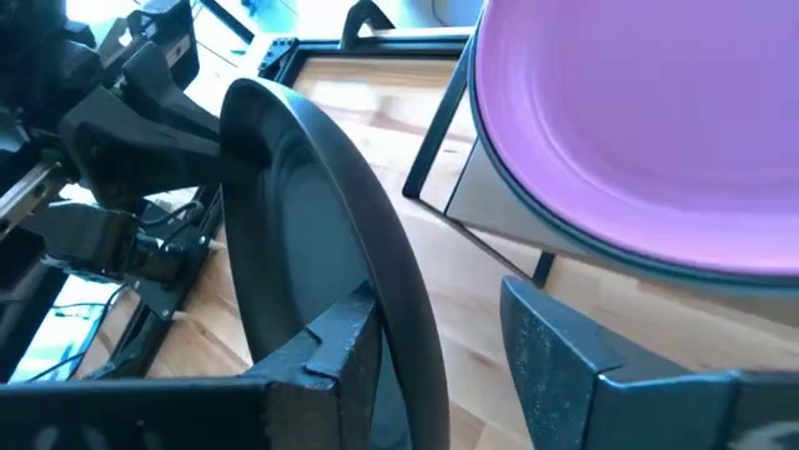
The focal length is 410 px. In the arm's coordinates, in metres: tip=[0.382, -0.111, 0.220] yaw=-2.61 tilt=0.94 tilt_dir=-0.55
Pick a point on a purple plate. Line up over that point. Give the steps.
Purple plate: at (639, 91)
Spot straight below the gripper: (446, 294)
Error right in the image ~ 0.060 m
Error up in the image ~ 0.086 m
Image right, in the arm's axes = (cos(yaw), sin(yaw)) = (cos(-2.61), sin(-2.61)) = (-0.862, -0.507)
Image up, in the arm's axes = (-sin(yaw), cos(yaw)) = (0.507, -0.862)
Move = error right * image right + error up * image up = 0.060 * (-0.862, -0.507) + 0.086 * (0.507, -0.862) = (-0.008, -0.105) m
New position = tip + move = (0.382, -0.111) + (-0.008, -0.105) = (0.374, -0.216) m
Distance to move = sqrt((-0.008)**2 + (-0.105)**2) = 0.105 m
Lined up already (within 0.02 m)? 0.105 >= 0.02, so no
